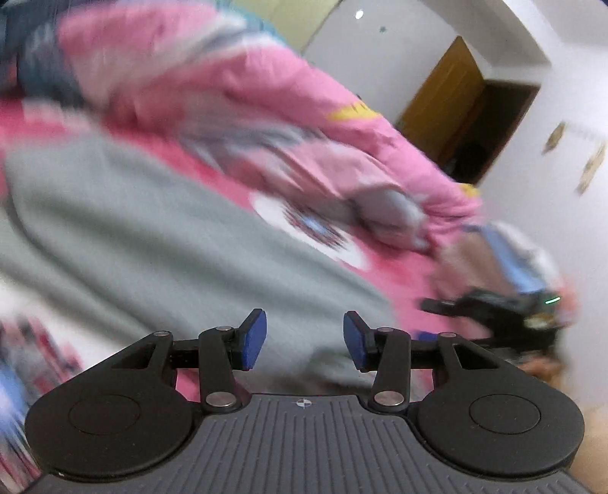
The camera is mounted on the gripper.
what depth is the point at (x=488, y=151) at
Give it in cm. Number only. 188.1
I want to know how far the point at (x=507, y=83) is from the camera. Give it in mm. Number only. 1773
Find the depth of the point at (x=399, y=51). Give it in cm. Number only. 202.7
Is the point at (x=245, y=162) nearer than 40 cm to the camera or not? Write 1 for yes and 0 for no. 0
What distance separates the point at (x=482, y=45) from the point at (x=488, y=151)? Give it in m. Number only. 1.261
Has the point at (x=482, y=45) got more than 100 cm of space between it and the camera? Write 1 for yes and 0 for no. 1
